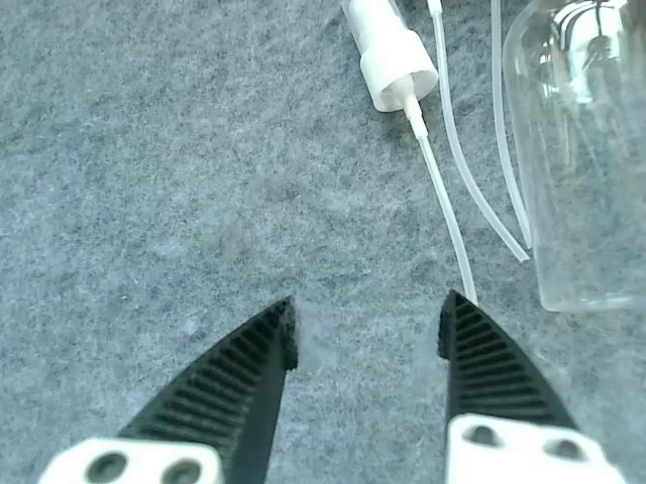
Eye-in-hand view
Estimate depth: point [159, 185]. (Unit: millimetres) about 181mm
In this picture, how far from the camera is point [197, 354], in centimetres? about 17.1cm
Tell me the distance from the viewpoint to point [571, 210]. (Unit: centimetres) about 15.1cm
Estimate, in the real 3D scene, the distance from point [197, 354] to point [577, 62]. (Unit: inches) about 6.7in
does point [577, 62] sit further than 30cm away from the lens nope
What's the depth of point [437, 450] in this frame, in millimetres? about 151mm
